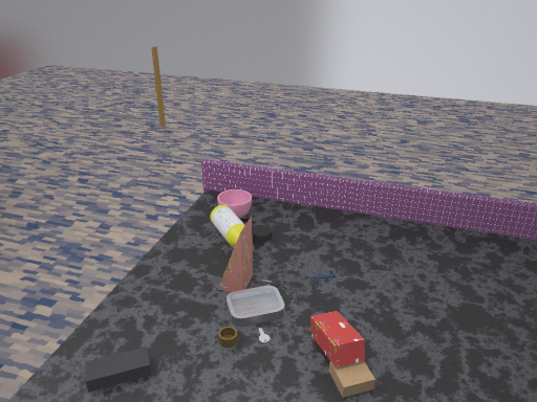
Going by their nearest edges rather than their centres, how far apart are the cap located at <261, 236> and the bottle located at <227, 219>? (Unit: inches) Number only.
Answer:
0.6
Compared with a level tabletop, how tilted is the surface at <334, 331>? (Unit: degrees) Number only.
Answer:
16
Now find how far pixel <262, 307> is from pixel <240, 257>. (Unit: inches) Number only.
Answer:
4.9
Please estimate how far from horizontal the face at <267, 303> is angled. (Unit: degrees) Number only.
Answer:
0
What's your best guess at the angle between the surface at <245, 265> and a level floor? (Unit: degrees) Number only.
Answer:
90
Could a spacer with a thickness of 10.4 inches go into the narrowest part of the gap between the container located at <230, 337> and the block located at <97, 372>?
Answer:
No
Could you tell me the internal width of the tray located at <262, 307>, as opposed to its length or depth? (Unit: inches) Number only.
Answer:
3.0
